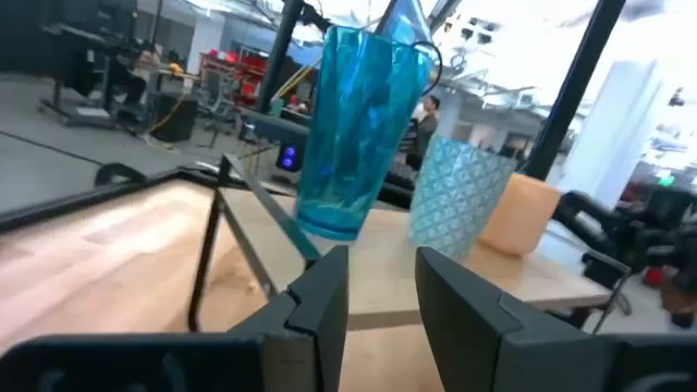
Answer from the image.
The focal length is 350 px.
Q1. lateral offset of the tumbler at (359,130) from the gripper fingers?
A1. left by 0.004 meters

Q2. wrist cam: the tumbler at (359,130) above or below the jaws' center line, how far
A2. up by 0.013 meters

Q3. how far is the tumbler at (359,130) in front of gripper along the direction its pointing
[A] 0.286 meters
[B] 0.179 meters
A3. B

